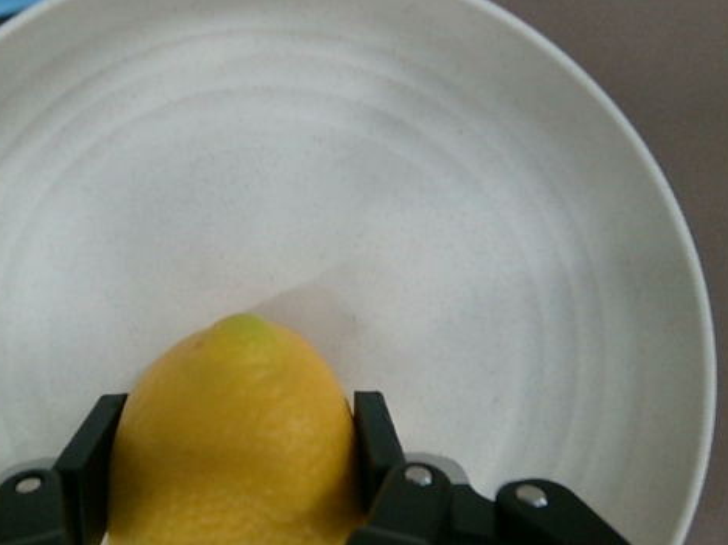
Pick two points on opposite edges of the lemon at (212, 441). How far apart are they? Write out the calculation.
True span ≈ 5.3 cm
Edges: (115, 441), (354, 441)
Span in the image = 354 - 115 = 239 px
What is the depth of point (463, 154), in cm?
16.2
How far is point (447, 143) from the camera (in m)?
0.162
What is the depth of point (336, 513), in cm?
12.3
